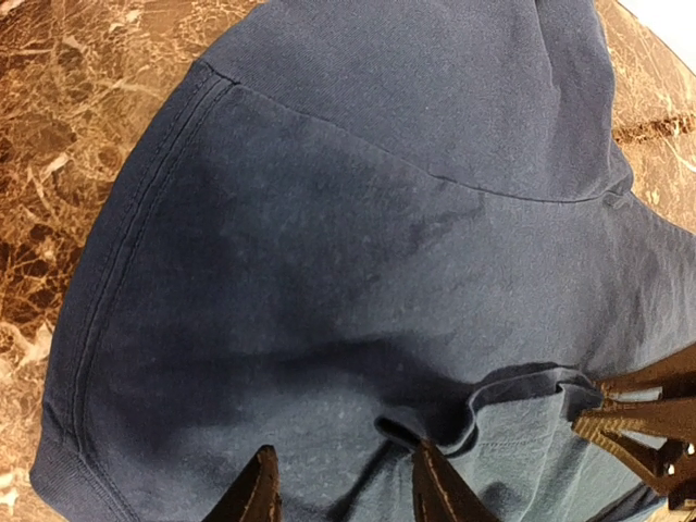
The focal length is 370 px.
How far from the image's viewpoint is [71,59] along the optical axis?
0.088m

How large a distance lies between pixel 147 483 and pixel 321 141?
128mm

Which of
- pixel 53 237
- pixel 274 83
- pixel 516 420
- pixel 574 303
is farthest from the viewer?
pixel 574 303

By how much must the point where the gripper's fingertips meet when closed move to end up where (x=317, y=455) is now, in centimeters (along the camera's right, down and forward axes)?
(-1.0, 1.3, 2.6)

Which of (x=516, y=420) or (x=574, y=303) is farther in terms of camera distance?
(x=574, y=303)

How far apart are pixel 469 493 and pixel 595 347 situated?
15.4 cm

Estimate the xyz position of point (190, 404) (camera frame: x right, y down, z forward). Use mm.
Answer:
(-45, 43, 103)

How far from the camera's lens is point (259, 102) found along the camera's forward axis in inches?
4.30

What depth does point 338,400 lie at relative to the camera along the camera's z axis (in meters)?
0.119

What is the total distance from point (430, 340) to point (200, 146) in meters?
0.101

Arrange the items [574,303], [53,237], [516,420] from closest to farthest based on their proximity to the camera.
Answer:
[53,237], [516,420], [574,303]

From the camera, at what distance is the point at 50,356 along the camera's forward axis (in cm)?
8.7

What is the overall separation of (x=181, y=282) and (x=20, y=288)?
2.18 inches

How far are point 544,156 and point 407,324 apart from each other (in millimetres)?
103

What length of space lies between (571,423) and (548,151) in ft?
0.445

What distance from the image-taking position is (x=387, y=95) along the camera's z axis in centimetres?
12.5

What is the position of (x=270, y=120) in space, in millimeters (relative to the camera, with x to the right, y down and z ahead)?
(-21, -45, 110)

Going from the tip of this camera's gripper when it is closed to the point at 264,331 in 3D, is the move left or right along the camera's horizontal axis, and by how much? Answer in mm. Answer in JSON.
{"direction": "left", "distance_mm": 25}

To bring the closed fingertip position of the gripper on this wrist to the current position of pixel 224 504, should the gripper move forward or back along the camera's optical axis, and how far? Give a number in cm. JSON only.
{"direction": "back", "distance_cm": 3.0}

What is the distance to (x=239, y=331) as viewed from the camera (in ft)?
0.355

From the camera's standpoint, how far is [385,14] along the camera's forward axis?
0.124 metres

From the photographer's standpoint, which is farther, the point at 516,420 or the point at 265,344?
the point at 516,420

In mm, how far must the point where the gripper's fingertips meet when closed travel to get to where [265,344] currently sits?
42

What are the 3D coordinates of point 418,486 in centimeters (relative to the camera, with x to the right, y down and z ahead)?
(2.0, 5.5, 7.9)

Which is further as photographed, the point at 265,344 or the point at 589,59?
the point at 589,59

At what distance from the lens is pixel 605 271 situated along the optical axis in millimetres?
170

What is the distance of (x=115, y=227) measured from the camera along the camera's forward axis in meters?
0.094
